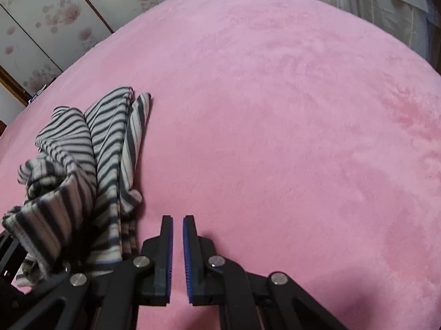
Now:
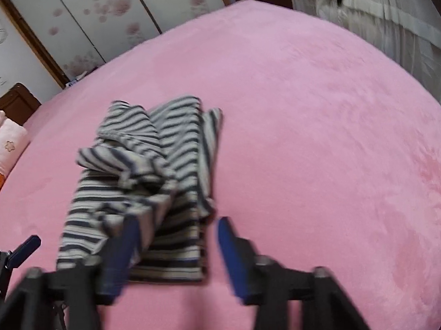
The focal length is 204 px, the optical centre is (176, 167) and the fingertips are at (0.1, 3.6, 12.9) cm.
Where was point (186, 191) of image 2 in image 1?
[108, 187]
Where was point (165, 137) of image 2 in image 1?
[96, 135]
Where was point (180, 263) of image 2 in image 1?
[103, 267]
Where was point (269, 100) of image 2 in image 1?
[200, 72]
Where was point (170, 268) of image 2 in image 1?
[93, 272]
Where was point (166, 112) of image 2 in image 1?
[99, 109]
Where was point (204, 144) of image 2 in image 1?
[129, 132]
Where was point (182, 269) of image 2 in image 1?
[104, 272]
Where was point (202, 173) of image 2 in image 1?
[123, 164]
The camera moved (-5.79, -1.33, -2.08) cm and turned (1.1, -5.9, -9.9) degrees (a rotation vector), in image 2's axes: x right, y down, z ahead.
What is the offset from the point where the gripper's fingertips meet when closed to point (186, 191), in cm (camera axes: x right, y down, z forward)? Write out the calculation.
In image 1: (108, 187)
Lens distortion: small
With the camera's turn undone = (108, 187) rotated by (-1.1, 5.9, 9.9) degrees = (128, 180)
Disparity in x = 128 - 186 = -58 px
Pixels from centre = 128 - 176 = -48 px
Depth = (focal length · move right - pixels from centre · move ahead) / disparity = (204 · (-5.79) - (-48) · (-2.08)) / (-58) = (-1181.16 - 99.84) / (-58) = -1281 / (-58) = 22.1 cm
Right of the camera = (x - centre x) · depth / focal length = (186 - 176) · 22.1 / 204 = 1.1 cm
Down from the camera = (y - centre y) · depth / focal length = (191 - 167) · 22.1 / 204 = 2.6 cm
From the fingertips = (right, down, depth) - fingertips = (1.1, 2.6, 22.1) - (0.1, 3.6, 12.9) = (1.0, -1.0, 9.2) cm
Between the fingers? no
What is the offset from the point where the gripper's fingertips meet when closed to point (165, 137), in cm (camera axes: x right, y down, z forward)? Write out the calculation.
In image 1: (96, 135)
Lens distortion: too large to triangulate
Depth by eye ≈ 31.1 cm
Right of the camera = (x - centre x) · depth / focal length = (165 - 176) · 31.1 / 204 = -1.7 cm
Down from the camera = (y - centre y) · depth / focal length = (137 - 167) · 31.1 / 204 = -4.6 cm
From the fingertips = (right, down, depth) - fingertips = (-1.7, -4.6, 31.1) - (0.1, 3.6, 12.9) = (-1.8, -8.2, 18.2) cm
Between the fingers? no
